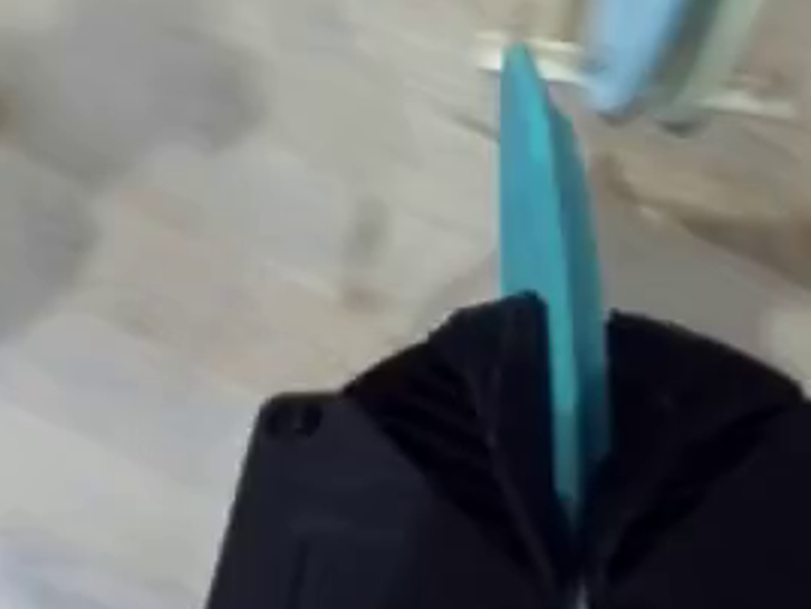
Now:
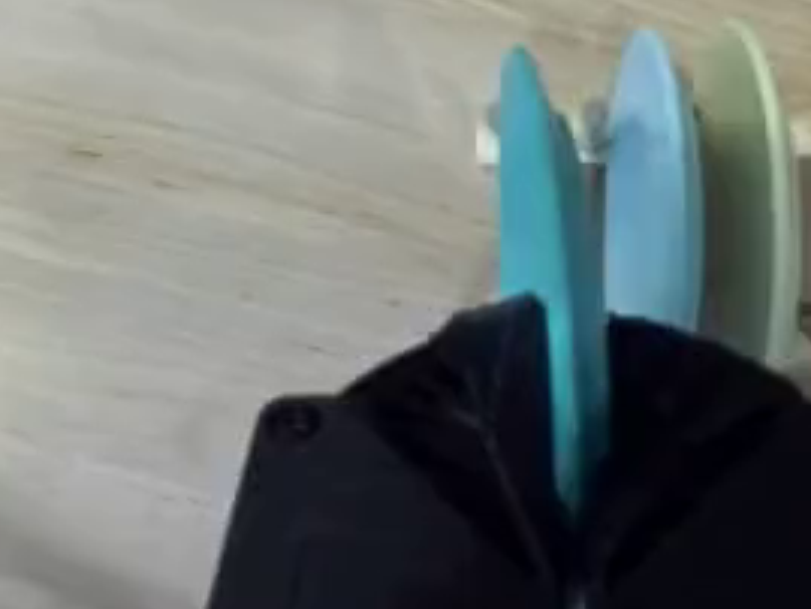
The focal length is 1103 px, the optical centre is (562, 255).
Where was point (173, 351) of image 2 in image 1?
out of view
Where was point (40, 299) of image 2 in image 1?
out of view
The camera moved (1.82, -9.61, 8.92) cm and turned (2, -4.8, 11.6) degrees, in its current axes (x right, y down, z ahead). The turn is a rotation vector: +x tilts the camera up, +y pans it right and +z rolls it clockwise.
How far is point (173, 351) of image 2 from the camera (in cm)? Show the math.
Match in image 1: out of view, so can't triangulate
Estimated depth ≈ 37.7 cm
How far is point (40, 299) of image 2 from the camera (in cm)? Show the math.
Match in image 1: out of view, so can't triangulate
Estimated depth ≈ 38.0 cm
